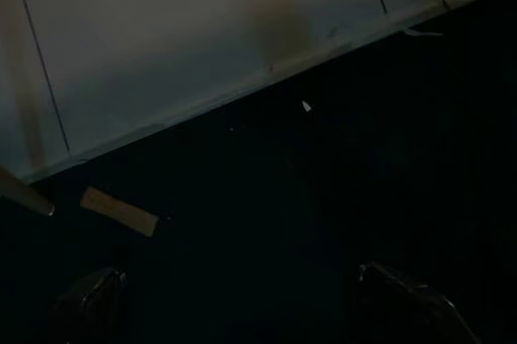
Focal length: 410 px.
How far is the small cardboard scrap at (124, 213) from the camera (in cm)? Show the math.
Physical size ≈ 14.4 cm
Opposite edges: (84, 195), (155, 227)
Apparent size = √((155 − 84)² + (227 − 195)²) = 78 px
Depth = focal length × physical size ÷ apparent size = 410 × 14.4 ÷ 78 = 75.7 cm
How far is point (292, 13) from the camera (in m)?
0.667
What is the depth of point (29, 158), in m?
0.760
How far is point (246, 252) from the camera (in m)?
0.684
